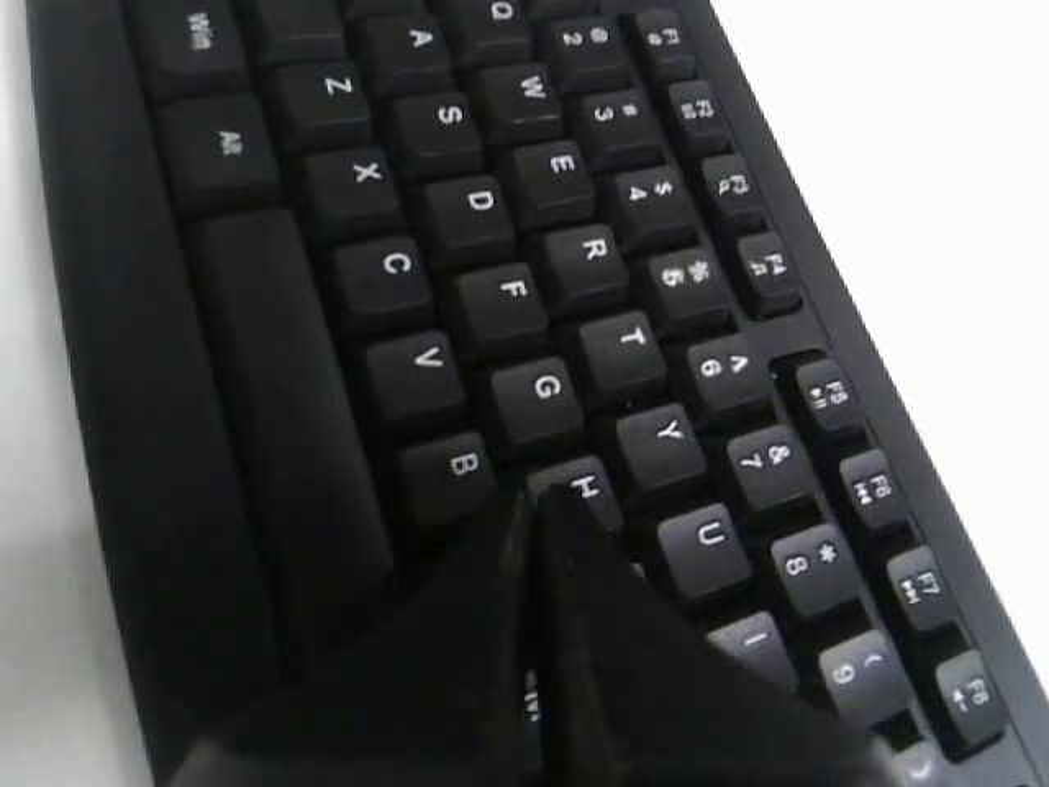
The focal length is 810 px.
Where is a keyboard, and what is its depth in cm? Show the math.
Position in the image: (402, 261)
Endpoints: (77, 393), (895, 393)
Size in pixels = 895 - 77 = 818 px
Real size ≈ 14.9 cm
Distance = focal length · real size / size in pixels = 810 · 14.9 / 818 = 14.8 cm
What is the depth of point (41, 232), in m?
0.145
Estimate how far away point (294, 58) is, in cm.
15.2
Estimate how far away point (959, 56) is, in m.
0.240
